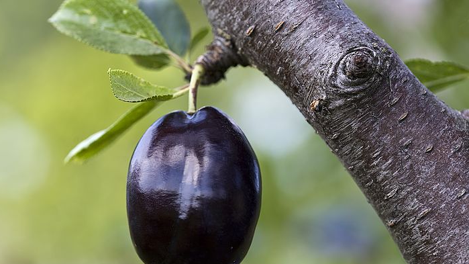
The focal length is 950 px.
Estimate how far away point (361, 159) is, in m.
0.237
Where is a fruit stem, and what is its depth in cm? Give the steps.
Position in the image: (194, 87)
Edges: (190, 114), (198, 64)
Span in pixels = √((198 - 190)² + (114 - 64)²) = 51 px
Real span ≈ 1.4 cm
Depth = focal length × real span / span in pixels = 950 × 1.4 / 51 = 26.1 cm
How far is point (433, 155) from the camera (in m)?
0.235
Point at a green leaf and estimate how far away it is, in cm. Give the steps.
Position in the image: (109, 134)
Edges: (66, 163), (158, 101)
Span in pixels = √((158 - 66)² + (163 - 101)²) = 111 px
Real span ≈ 3.2 cm
Depth = focal length × real span / span in pixels = 950 × 3.2 / 111 = 27.4 cm
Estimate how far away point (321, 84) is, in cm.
23.1
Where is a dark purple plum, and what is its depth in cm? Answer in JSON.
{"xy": [192, 197], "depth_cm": 24.1}
